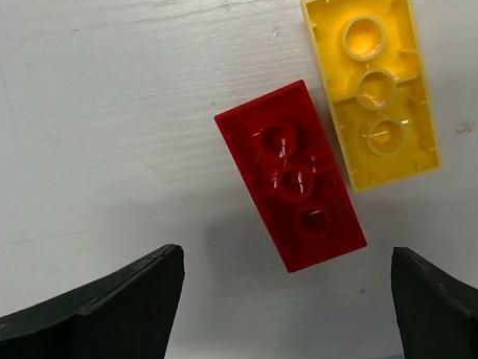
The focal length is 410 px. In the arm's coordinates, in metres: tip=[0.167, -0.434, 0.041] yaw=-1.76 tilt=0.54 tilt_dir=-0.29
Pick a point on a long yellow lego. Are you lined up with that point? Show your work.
Long yellow lego: pixel (360, 22)
Where the gripper would land: (284, 250)
Offset right in the image ~ 0.024 m
Offset up in the image ~ 0.078 m
Image right, in the arm's axes = (cos(yaw), sin(yaw)) = (cos(-1.76), sin(-1.76)) = (-0.188, -0.982)
Image up, in the arm's axes = (-sin(yaw), cos(yaw)) = (0.982, -0.188)
Move = offset right * image right + offset up * image up = 0.024 * (-0.188, -0.982) + 0.078 * (0.982, -0.188) = (0.072, -0.038) m
Goal = tip + move = (0.167, -0.434) + (0.072, -0.038) = (0.239, -0.472) m
Distance to move = sqrt(0.072**2 + (-0.038)**2) = 0.081 m
Lined up (within 0.02 m)? 0.081 >= 0.02, so no
